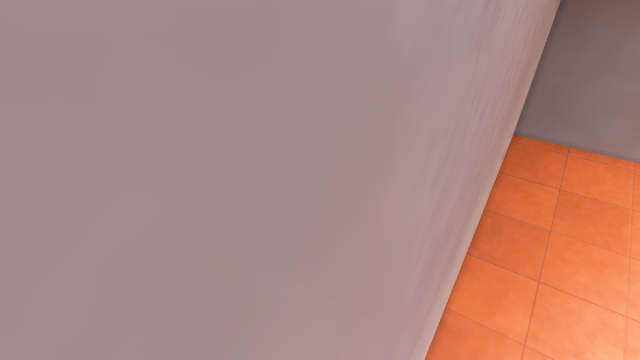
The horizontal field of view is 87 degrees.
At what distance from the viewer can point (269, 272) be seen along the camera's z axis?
0.347ft

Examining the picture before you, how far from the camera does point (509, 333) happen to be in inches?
69.40

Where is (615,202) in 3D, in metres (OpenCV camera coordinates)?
(1.951, 0.149, 2.244)

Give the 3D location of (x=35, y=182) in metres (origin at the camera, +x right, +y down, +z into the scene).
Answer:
(-0.038, 0.000, 0.045)

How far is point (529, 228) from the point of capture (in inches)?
85.98

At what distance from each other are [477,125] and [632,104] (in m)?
2.61

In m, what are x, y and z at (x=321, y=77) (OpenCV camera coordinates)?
(0.000, -0.029, 0.096)

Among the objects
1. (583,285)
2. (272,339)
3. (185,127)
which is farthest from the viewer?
(583,285)

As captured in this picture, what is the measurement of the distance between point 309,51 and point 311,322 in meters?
0.12

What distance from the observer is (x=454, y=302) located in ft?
6.26

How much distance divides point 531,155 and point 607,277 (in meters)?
1.04

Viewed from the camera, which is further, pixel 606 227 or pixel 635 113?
pixel 635 113

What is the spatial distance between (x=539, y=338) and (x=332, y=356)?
2016 millimetres

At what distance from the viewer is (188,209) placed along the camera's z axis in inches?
2.74

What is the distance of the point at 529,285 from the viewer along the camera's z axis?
1.93 m

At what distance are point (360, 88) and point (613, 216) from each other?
9.134 feet

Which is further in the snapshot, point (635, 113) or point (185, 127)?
point (635, 113)

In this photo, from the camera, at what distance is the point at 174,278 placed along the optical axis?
0.07 m

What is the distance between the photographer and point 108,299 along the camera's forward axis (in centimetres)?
6.0

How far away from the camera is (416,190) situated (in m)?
0.25

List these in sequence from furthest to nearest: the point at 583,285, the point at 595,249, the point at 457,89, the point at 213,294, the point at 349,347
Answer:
the point at 595,249
the point at 583,285
the point at 457,89
the point at 349,347
the point at 213,294

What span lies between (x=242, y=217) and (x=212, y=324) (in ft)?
0.10
